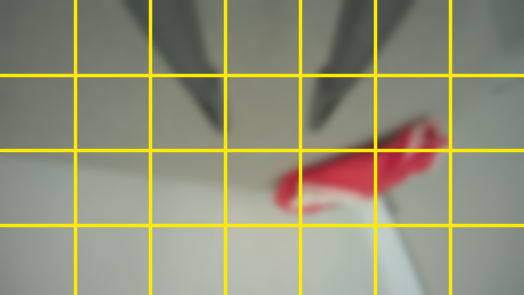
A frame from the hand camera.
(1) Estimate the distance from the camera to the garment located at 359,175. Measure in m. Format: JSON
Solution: {"estimate_m": 0.356}
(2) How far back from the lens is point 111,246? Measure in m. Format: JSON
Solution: {"estimate_m": 0.393}
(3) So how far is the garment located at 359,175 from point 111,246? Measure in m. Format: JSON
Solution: {"estimate_m": 0.505}
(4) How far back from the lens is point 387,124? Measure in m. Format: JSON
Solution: {"estimate_m": 0.320}
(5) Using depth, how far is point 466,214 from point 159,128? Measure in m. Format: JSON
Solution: {"estimate_m": 1.069}
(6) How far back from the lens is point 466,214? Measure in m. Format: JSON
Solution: {"estimate_m": 0.715}
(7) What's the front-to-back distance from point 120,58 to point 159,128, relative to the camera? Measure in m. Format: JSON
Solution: {"estimate_m": 0.071}
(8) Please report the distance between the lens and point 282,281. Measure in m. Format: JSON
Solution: {"estimate_m": 0.580}
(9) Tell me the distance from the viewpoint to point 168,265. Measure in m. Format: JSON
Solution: {"estimate_m": 0.434}
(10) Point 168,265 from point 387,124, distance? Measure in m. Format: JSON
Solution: {"estimate_m": 0.526}
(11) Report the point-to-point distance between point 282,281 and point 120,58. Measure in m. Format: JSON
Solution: {"estimate_m": 0.680}
